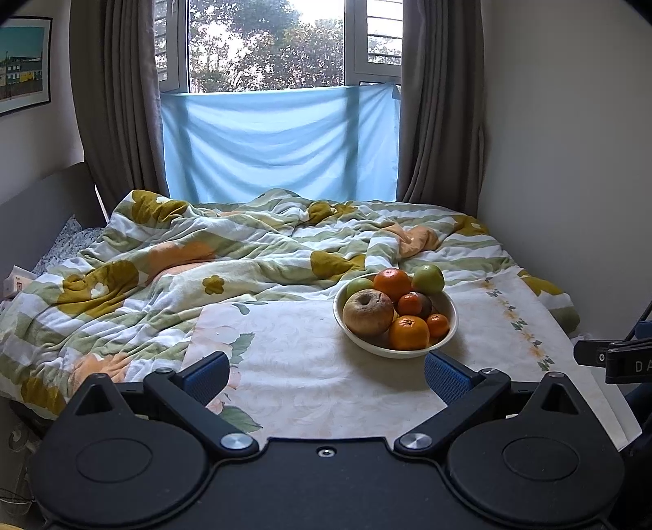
The distance between the lens and pixel [355, 70] is 1.3m.
From where the picture was taken, pixel [485, 164] is about 1.3m away.
The 3D distance between pixel [170, 128] and pixel [355, 70] comes to 1.0m.
Behind pixel [363, 396], at a greater camera distance, sits pixel [485, 132], by 0.9m.
Straight-line distance, pixel [316, 107] to pixel [475, 189]: 0.9m.
Straight-line distance, pixel [363, 396] to pixel [485, 164]: 1.4m.
Pixel [170, 128] appears at a camera distance of 1.3m.
Relative to the camera, pixel [475, 189] sits at a depth of 1.4m.
